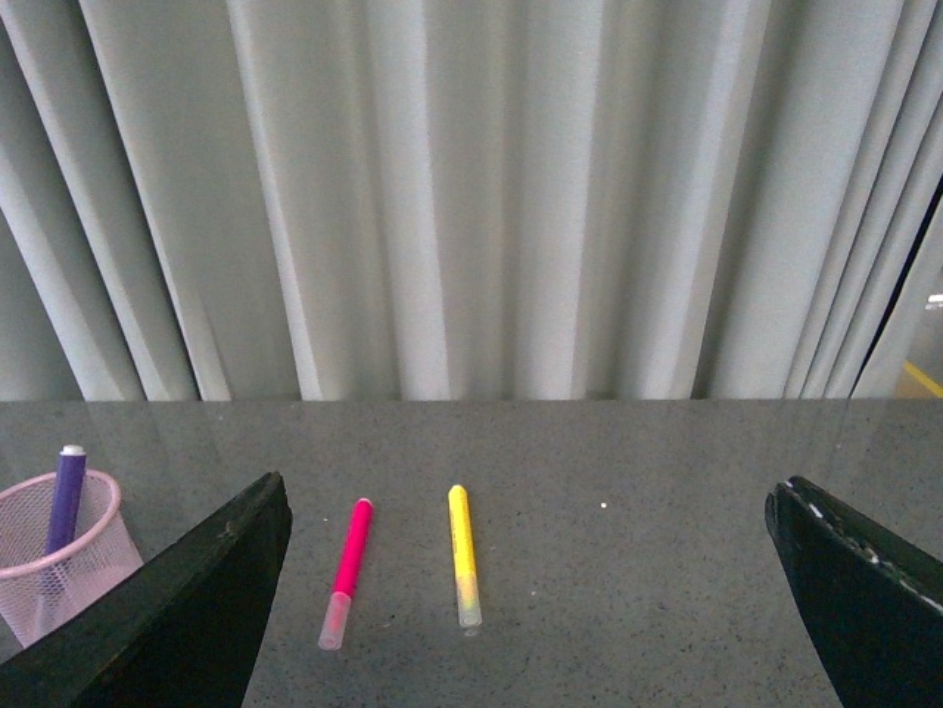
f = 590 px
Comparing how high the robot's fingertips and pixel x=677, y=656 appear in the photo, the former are higher.
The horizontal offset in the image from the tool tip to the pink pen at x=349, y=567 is 10.1 cm left.
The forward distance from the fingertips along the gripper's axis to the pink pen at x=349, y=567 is 22.8 cm.
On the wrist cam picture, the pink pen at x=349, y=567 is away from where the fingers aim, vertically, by 28.5 cm down.
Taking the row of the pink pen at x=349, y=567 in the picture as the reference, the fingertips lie above it.
